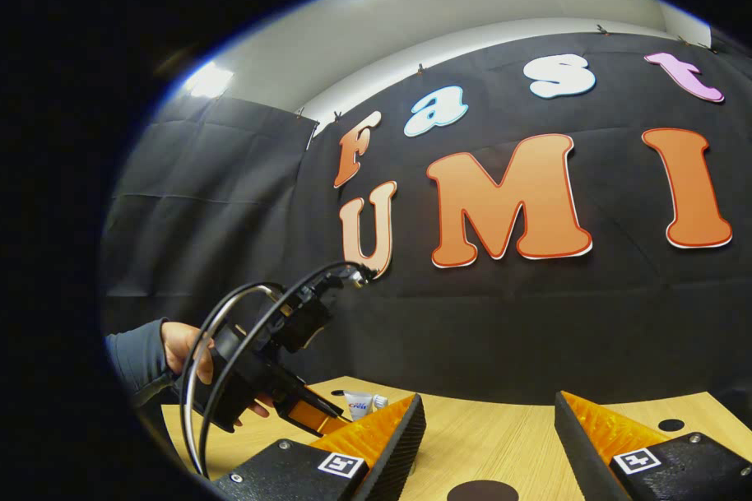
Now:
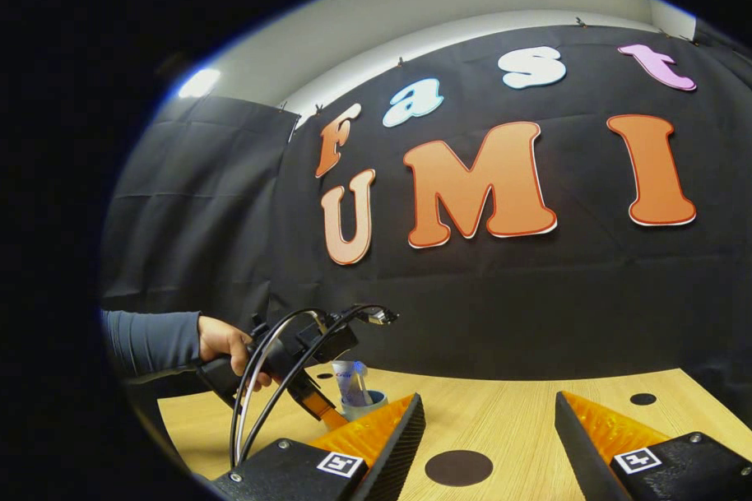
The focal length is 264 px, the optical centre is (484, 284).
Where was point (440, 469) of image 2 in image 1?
[463, 499]
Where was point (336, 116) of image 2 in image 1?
[355, 124]
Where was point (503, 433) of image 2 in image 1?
[529, 462]
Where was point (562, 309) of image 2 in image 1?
[594, 335]
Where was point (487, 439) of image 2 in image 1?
[512, 468]
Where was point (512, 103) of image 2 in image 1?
[541, 113]
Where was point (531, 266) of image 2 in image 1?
[564, 289]
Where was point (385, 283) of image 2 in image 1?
[406, 302]
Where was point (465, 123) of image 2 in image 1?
[491, 134]
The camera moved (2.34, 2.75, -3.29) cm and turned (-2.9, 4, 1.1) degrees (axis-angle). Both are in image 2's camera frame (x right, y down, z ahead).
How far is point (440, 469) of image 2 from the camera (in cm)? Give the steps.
Same point in image 1: (463, 499)
Lens distortion: too large to triangulate
Depth by eye ~ 27.6 cm
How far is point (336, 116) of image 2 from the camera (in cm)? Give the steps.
Same point in image 1: (355, 124)
Lens distortion: too large to triangulate
Depth by eye ~ 75.6 cm
